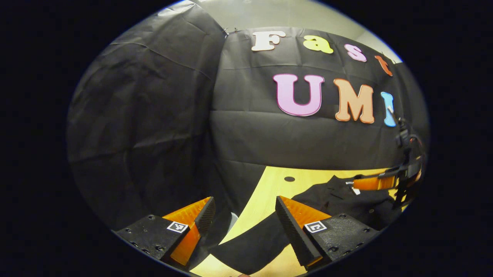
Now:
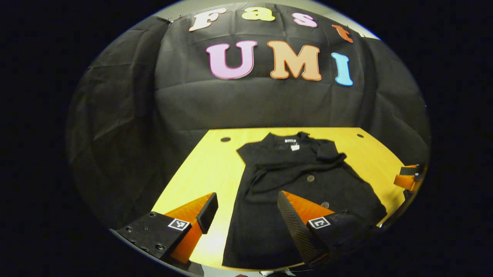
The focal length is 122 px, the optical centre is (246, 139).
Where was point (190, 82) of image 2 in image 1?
[254, 111]
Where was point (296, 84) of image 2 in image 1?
[354, 127]
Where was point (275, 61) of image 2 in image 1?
[340, 102]
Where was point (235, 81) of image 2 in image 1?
[301, 119]
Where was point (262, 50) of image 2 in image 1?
[328, 87]
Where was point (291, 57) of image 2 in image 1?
[352, 99]
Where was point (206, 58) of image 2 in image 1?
[272, 87]
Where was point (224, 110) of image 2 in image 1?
[287, 147]
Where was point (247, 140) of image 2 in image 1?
[311, 181]
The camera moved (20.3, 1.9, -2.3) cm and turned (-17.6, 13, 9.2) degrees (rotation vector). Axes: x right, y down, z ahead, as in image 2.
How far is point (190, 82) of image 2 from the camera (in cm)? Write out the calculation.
In image 1: (254, 111)
Lens distortion: too large to triangulate
Depth by eye ≈ 63.8 cm
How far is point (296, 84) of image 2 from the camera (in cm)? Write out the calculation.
In image 1: (354, 127)
Lens distortion: too large to triangulate
Depth by eye ≈ 61.2 cm
